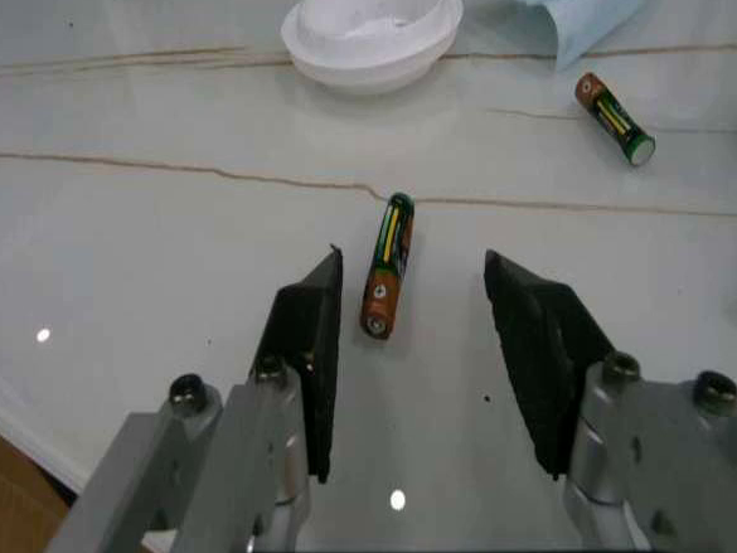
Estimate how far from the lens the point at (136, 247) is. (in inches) around 6.2 in
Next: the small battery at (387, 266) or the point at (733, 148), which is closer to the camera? the small battery at (387, 266)
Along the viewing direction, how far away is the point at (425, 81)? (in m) around 0.204 m
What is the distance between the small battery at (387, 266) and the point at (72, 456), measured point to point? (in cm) around 9.7 cm
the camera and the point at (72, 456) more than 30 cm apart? no
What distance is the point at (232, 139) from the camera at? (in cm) around 19.2 cm
